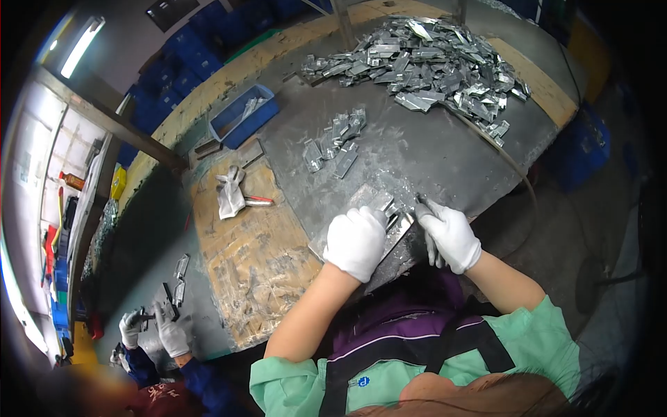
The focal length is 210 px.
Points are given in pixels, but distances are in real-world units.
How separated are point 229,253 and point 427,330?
1.456 feet

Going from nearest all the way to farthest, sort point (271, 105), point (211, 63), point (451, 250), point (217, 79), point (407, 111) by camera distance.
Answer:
point (451, 250)
point (407, 111)
point (271, 105)
point (217, 79)
point (211, 63)

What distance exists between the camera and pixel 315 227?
428 millimetres

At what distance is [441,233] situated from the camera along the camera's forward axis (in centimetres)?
25.7

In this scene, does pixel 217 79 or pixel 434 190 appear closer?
pixel 434 190

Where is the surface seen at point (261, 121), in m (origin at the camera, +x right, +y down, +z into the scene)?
(-0.187, -0.285, 0.540)

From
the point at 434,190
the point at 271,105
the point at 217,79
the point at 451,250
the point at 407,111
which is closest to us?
the point at 451,250

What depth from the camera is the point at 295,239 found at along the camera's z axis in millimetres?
435

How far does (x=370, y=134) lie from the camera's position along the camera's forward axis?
45.4 centimetres

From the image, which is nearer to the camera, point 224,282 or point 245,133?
point 224,282

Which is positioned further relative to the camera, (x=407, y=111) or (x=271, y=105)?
(x=271, y=105)

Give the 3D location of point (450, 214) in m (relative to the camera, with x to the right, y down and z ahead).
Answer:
(0.172, -0.011, 0.264)

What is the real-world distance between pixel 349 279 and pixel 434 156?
321 millimetres

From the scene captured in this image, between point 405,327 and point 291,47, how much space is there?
3.245ft

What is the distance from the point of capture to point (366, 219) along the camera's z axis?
28.7 centimetres

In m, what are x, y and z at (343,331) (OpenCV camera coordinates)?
(0.038, 0.270, 0.479)

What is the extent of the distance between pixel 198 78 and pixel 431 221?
2779 mm

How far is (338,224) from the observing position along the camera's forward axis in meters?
0.299

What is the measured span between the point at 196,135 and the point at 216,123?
7.66 inches

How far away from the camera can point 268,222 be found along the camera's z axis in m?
0.462

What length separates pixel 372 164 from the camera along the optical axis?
43.4 cm

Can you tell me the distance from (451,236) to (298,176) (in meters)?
0.345

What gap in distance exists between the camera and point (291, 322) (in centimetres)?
28.2
